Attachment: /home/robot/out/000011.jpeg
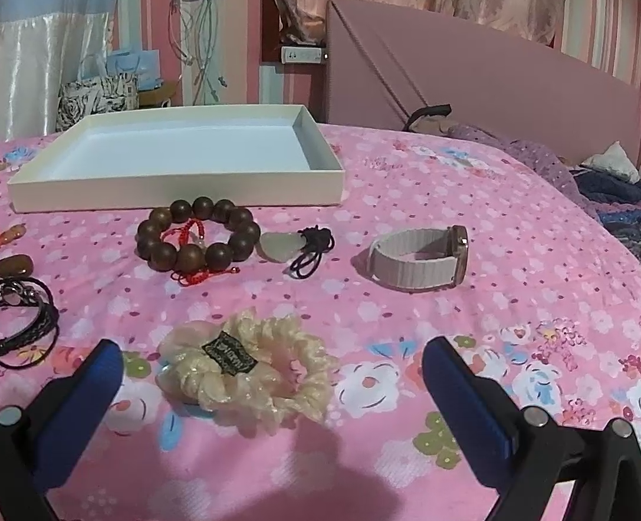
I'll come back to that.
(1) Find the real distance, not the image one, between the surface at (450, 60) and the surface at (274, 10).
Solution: About 26.7 inches
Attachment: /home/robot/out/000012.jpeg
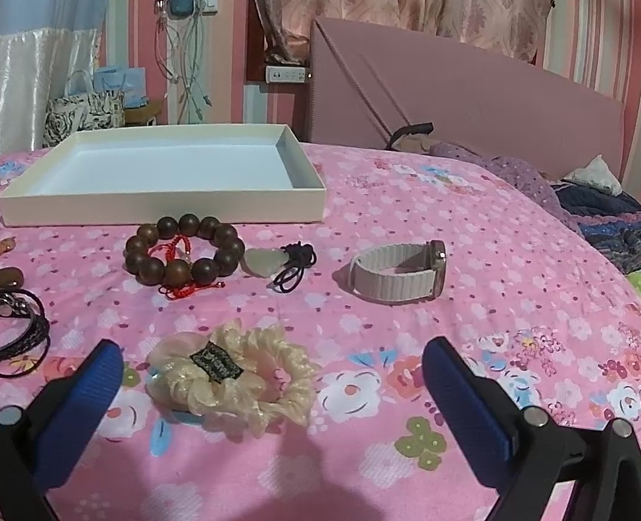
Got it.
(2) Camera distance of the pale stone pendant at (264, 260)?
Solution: About 10.9 inches
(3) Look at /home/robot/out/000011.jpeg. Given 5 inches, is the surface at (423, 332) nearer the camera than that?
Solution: No
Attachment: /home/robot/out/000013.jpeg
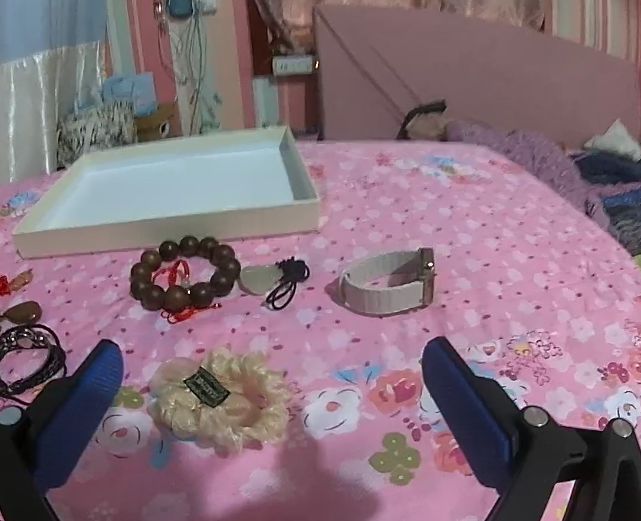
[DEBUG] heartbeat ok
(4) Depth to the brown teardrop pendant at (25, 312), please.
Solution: About 9.2 inches
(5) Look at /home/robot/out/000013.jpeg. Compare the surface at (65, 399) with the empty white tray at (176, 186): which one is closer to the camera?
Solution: The surface at (65, 399)
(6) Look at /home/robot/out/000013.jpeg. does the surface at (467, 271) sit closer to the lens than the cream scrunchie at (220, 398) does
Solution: No
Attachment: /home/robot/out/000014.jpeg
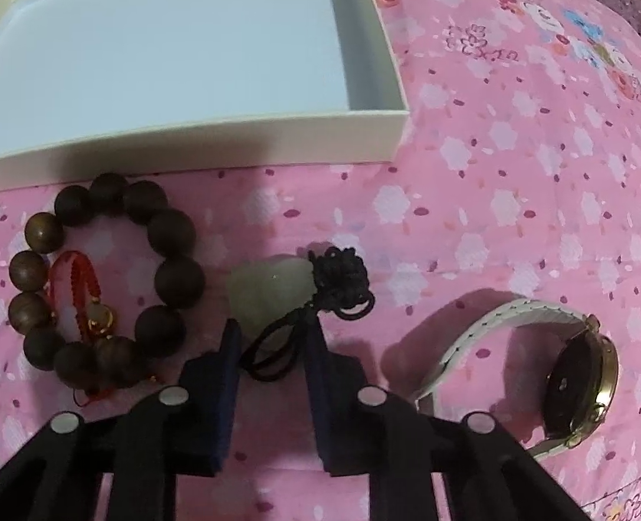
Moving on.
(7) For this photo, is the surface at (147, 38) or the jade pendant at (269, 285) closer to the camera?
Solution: The jade pendant at (269, 285)
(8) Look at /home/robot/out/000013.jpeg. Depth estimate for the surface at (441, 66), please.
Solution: About 46.4 inches
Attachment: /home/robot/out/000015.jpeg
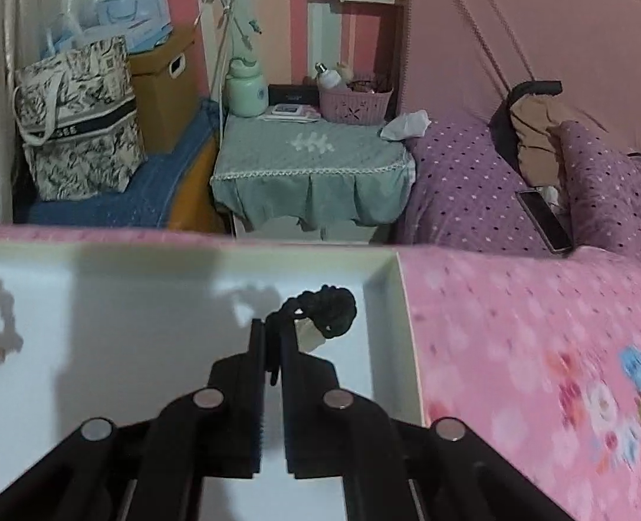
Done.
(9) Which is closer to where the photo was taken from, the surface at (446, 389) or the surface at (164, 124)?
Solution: The surface at (446, 389)
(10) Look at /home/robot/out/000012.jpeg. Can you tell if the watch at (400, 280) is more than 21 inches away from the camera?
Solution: No
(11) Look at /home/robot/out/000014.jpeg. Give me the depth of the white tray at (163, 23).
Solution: About 7.2 inches
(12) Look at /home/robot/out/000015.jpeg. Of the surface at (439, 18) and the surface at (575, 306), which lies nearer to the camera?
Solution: The surface at (575, 306)
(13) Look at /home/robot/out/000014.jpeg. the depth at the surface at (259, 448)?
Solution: About 4.6 inches
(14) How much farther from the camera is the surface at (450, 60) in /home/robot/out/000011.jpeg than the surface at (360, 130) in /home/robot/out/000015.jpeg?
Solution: 10.8 inches
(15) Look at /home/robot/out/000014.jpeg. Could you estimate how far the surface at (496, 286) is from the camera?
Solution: About 5.4 inches
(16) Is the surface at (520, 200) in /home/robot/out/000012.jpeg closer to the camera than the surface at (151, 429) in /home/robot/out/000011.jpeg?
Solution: No
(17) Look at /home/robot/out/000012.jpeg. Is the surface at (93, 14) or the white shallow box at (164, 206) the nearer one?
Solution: The white shallow box at (164, 206)
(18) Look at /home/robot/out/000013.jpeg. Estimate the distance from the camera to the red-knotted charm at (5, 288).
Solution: About 10.1 inches
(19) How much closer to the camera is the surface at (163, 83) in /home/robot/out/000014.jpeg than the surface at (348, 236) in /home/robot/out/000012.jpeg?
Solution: 6.4 inches
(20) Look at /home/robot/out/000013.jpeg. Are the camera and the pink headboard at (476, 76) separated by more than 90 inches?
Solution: No
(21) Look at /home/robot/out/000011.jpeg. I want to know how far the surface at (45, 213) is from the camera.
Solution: About 10.8 inches
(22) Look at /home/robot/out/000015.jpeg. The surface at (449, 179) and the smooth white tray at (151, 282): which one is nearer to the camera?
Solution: The smooth white tray at (151, 282)
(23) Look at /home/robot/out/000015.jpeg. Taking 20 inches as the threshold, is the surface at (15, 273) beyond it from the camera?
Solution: No
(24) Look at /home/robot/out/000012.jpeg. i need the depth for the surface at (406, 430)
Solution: About 6.7 inches
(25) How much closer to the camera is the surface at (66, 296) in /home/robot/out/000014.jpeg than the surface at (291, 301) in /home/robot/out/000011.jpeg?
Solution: 3.9 inches
